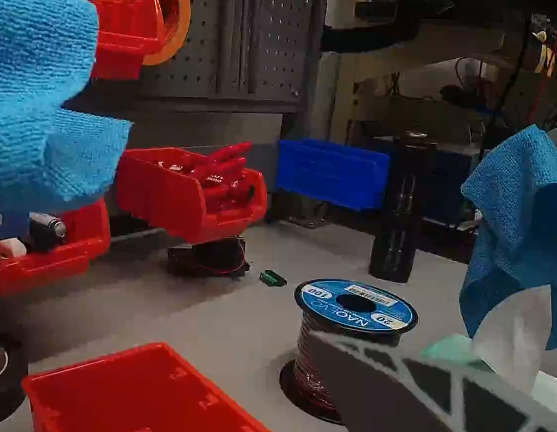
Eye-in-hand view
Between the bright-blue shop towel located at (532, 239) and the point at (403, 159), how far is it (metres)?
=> Around 0.323 m.
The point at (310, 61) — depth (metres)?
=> Around 0.880 m.
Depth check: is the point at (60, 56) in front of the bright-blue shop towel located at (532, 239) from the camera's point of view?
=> Yes.
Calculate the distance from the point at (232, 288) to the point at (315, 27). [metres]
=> Around 0.509 m.
